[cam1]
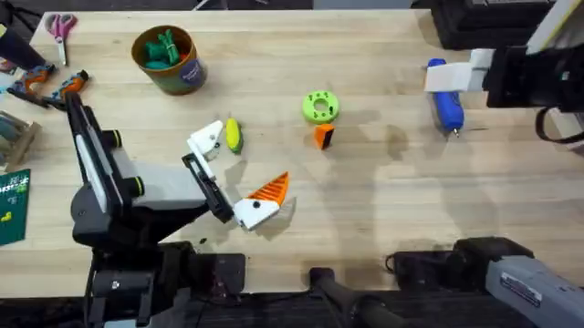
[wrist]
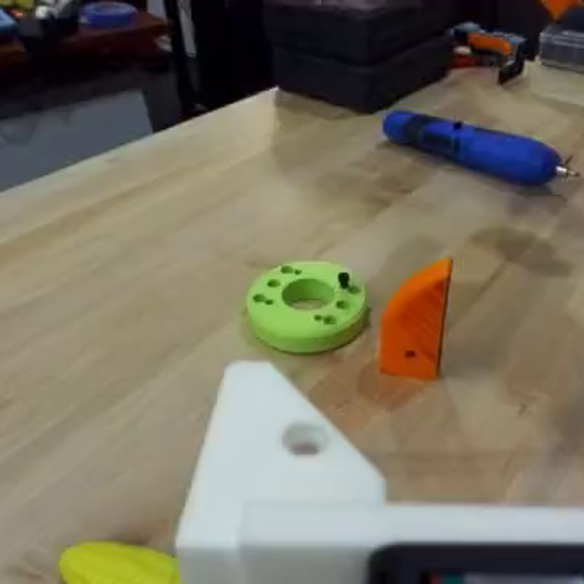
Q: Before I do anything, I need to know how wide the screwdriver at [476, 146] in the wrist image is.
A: 5 centimeters wide.
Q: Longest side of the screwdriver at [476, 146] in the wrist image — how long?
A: I make the screwdriver at [476, 146] in the wrist image about 22 centimeters.
